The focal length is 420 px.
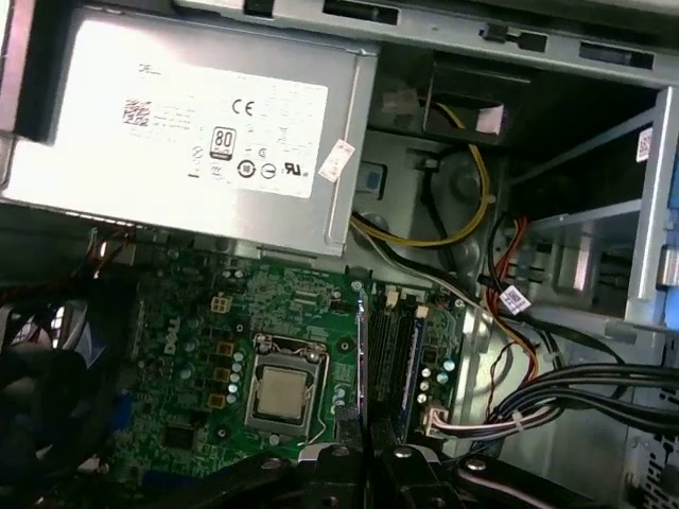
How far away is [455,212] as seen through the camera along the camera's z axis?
12.10 inches

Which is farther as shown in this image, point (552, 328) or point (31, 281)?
point (552, 328)

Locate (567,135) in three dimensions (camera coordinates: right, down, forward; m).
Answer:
(0.124, -0.067, 0.225)

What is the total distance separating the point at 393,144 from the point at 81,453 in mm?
272

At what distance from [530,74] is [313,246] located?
0.103 metres

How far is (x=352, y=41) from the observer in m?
0.156

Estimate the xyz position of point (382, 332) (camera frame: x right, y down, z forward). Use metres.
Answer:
(0.031, 0.050, 0.290)

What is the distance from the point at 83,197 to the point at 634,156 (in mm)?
219

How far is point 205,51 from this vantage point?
156 millimetres

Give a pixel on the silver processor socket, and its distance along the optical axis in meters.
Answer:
[281,392], 0.289 meters

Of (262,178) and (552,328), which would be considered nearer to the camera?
(262,178)

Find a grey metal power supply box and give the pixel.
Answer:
(180,127)

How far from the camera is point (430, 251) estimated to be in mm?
305

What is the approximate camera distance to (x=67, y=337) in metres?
0.210

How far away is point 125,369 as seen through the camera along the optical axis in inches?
11.54

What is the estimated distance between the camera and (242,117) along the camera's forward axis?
0.156 m

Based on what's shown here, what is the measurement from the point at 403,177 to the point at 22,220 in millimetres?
229

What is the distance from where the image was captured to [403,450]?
0.112 meters
